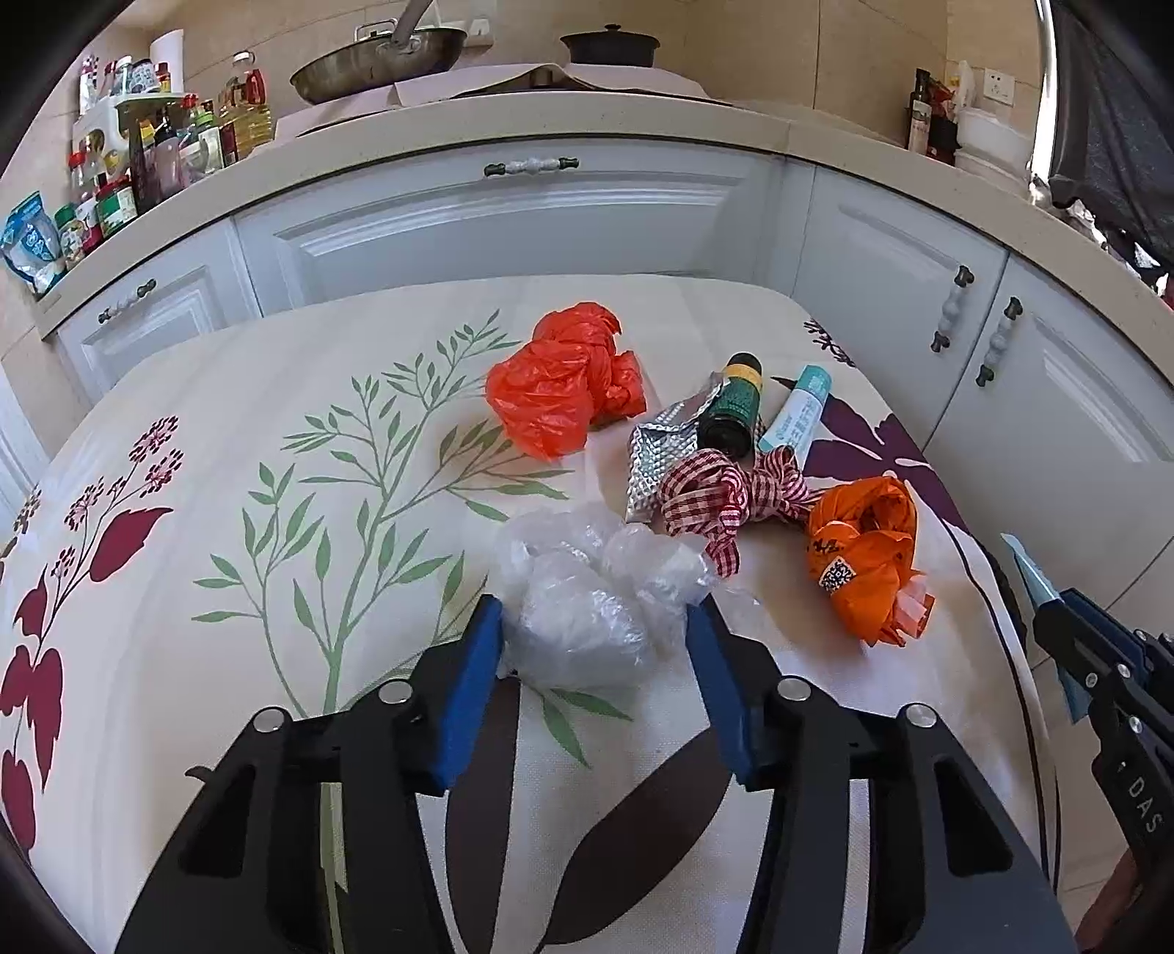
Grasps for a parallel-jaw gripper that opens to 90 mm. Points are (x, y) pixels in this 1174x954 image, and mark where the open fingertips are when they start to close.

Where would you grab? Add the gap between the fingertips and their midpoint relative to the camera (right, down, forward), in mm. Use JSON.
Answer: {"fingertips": [[475, 395], [636, 451]], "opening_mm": 83, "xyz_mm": [-19, -31, 191]}

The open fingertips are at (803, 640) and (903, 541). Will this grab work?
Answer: Yes

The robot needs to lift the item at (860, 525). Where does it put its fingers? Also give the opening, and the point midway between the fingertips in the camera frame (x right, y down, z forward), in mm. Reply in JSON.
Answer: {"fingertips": [[802, 505], [930, 651]], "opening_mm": 75, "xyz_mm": [97, 29, 136]}

